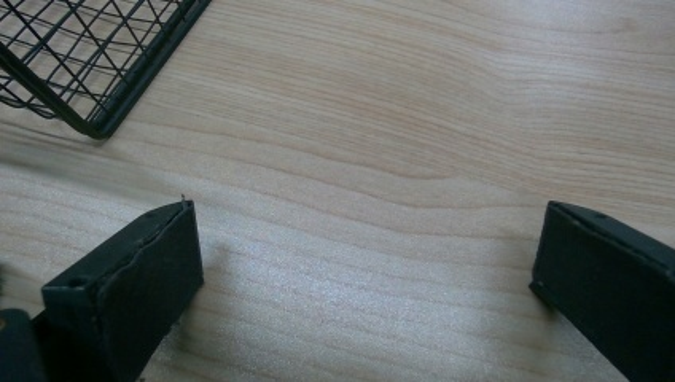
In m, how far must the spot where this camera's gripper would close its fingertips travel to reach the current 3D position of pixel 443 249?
0.027

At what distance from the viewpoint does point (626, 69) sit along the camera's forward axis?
0.434 feet

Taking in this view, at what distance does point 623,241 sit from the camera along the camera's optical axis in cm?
6.4

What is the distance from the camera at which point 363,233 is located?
0.103m

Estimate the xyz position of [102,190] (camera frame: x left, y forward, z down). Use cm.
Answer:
(7.4, 10.9, 0.0)

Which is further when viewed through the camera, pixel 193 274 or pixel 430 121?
pixel 430 121

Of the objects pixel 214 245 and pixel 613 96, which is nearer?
pixel 214 245

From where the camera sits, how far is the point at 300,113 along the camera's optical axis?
0.123m

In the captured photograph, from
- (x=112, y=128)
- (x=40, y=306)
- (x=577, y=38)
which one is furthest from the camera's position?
(x=577, y=38)

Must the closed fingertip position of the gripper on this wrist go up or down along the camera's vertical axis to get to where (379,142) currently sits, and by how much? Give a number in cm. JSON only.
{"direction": "up", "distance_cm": 2.3}

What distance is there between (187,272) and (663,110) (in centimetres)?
16.4

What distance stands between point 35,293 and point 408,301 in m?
0.103

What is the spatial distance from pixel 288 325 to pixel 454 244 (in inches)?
2.05

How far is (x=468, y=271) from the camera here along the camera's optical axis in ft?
0.321

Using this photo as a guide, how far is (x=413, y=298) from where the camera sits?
94 mm

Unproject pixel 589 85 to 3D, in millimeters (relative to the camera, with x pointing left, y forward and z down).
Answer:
(-95, 129, -40)

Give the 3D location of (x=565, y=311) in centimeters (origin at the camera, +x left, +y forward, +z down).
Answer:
(-5.2, 7.8, 2.8)

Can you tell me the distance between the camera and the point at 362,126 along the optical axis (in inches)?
4.73

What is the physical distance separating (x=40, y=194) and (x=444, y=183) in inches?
5.04

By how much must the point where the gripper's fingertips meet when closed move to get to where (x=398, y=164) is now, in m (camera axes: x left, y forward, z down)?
(-0.011, 0.001, -0.015)

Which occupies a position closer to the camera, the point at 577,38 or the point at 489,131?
the point at 489,131

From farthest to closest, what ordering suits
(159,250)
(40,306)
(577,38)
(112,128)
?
(577,38) → (112,128) → (40,306) → (159,250)

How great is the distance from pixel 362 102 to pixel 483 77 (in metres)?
0.048

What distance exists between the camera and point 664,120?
0.399 ft

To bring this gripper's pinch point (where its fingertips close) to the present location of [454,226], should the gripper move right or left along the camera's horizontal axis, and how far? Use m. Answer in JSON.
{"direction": "right", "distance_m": 0.026}

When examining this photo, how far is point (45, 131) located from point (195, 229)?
0.085m

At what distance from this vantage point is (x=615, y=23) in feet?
0.473
